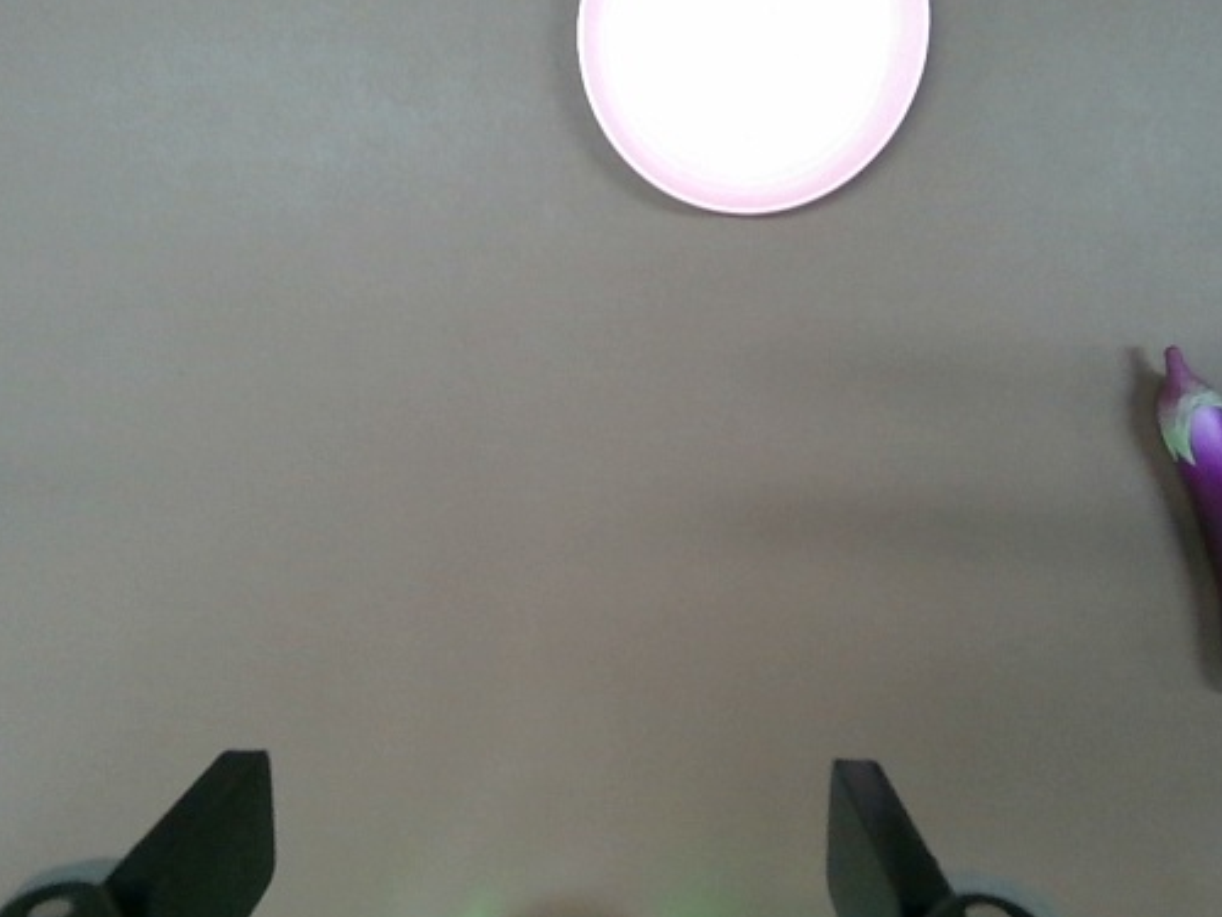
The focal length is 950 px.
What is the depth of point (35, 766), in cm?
69.6
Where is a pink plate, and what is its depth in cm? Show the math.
Location: (753, 18)
Edges: (578, 36), (927, 36)
Size in pixels = 927 - 578 = 349 px
Actual size ~ 19.9 cm
Distance = focal length * actual size / size in pixels = 950 * 19.9 / 349 = 54.2 cm
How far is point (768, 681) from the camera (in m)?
0.65
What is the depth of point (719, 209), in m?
0.56
